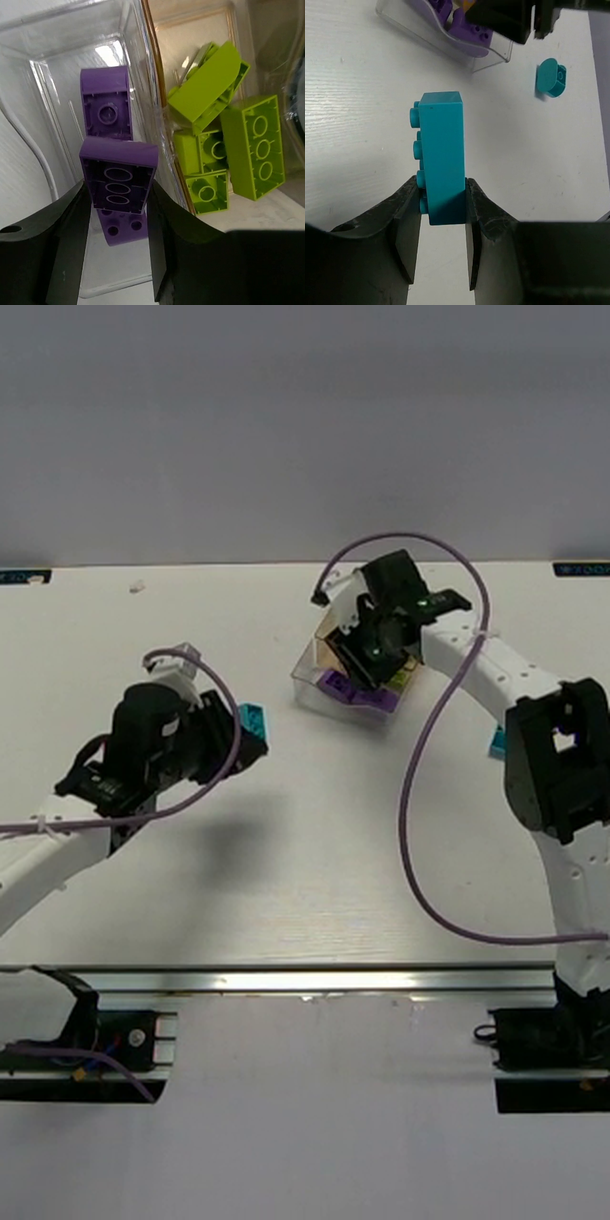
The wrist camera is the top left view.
I need the distance from the fingertips to the purple plastic brick seen at [117, 181]. Measure in m. Round it. Leave out the unit.
Answer: 0.03
